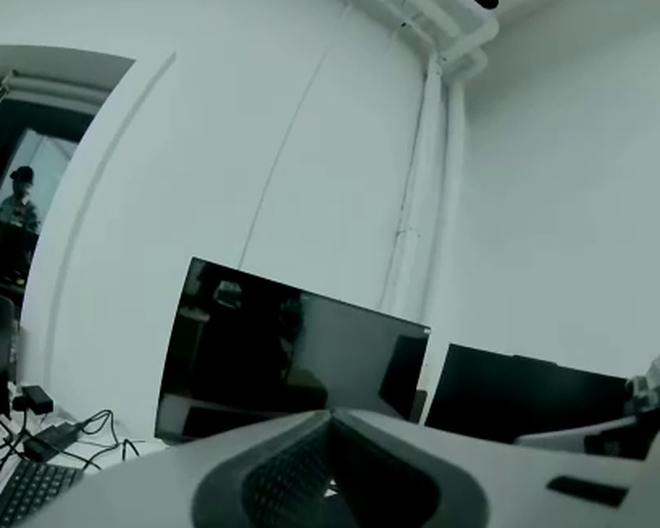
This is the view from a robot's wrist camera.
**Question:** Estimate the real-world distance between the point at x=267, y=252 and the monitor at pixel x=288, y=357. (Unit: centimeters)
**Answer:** 34.0

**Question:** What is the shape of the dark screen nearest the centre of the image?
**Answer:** The screen is rectangular.

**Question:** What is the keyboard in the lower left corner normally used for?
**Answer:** Typing on a computer

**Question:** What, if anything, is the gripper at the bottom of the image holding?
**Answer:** Nothing visible

